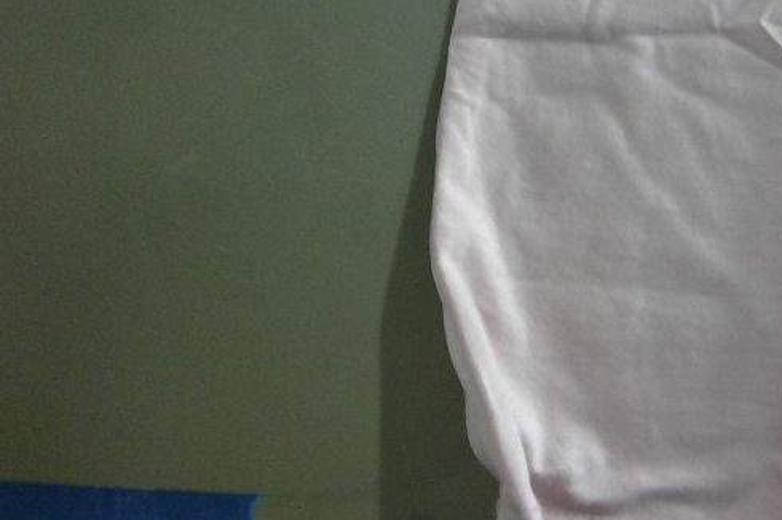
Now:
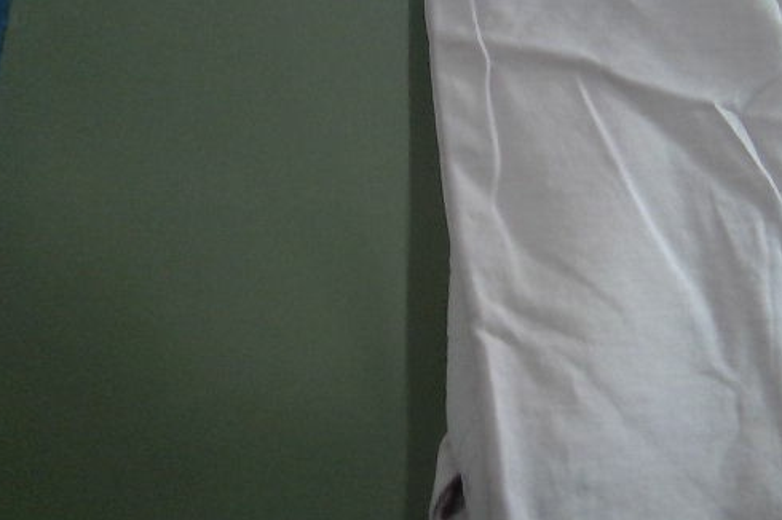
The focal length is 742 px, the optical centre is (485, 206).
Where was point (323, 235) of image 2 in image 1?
out of view
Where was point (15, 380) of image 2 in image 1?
out of view
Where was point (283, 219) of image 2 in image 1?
out of view
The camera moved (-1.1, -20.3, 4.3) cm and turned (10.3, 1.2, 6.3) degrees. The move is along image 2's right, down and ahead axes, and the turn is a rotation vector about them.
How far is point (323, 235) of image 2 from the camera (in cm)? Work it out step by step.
In image 1: out of view, so can't triangulate
Depth by eye ~ 19.5 cm
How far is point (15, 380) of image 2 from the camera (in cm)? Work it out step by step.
In image 1: out of view, so can't triangulate
Depth by eye ~ 17.4 cm
